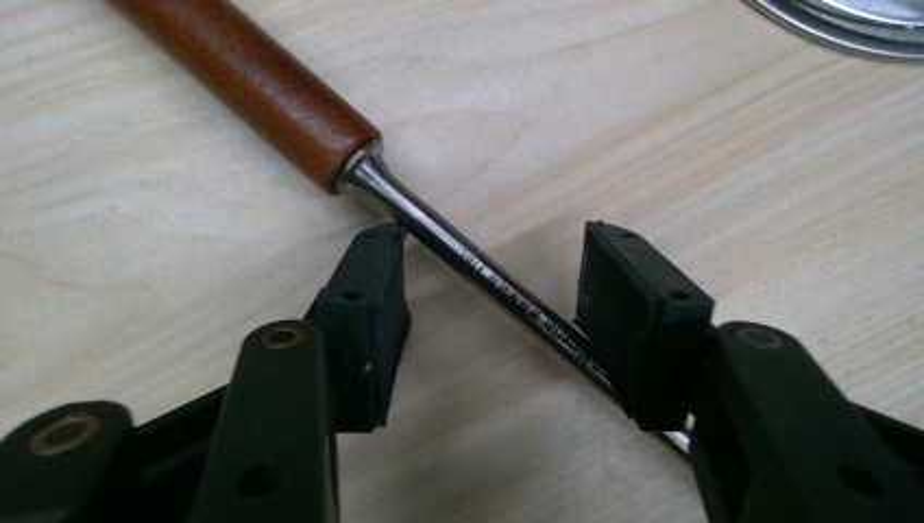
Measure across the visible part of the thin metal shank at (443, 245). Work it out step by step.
Physical span ≈ 6.6 cm
Edge pixels: (351, 162), (605, 391)
Span in the image = √((605 − 351)² + (391 − 162)²) = 342 px
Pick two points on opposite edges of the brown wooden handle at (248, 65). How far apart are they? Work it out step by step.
Physical span ≈ 1.7 cm
Edge pixels: (221, 97), (271, 40)
Span in the image = √((271 − 221)² + (97 − 40)²) = 76 px
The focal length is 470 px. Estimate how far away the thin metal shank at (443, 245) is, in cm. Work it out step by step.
Distance = focal length × physical span ÷ span in the image = 470 × 6.6 ÷ 342 = 9.1 cm
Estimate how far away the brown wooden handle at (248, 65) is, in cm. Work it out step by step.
Distance = focal length × physical span ÷ span in the image = 470 × 1.7 ÷ 76 = 10.5 cm
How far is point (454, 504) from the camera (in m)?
0.11
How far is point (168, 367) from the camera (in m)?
0.10
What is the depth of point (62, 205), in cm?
10.6
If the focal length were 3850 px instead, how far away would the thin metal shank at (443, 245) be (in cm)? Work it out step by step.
Distance = focal length × physical span ÷ span in the image = 3850 × 6.6 ÷ 342 = 74.3 cm
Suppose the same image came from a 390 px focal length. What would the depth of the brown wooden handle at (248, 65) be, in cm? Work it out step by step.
Distance = focal length × physical span ÷ span in the image = 390 × 1.7 ÷ 76 = 8.7 cm
